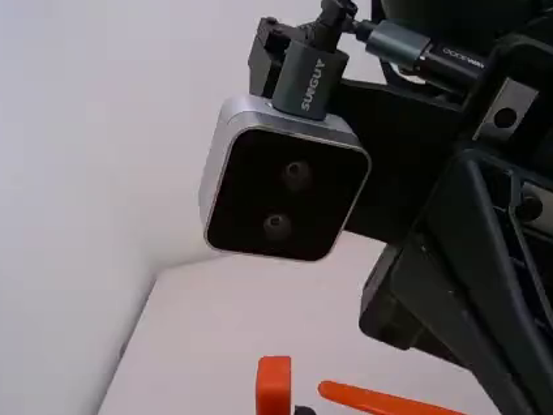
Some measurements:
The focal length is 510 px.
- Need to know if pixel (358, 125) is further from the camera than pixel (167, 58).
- no
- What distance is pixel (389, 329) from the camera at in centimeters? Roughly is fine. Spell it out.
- seventeen centimetres
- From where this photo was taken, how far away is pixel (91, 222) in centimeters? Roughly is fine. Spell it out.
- seventy-six centimetres
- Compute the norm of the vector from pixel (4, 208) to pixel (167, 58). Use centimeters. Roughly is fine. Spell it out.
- thirty-seven centimetres
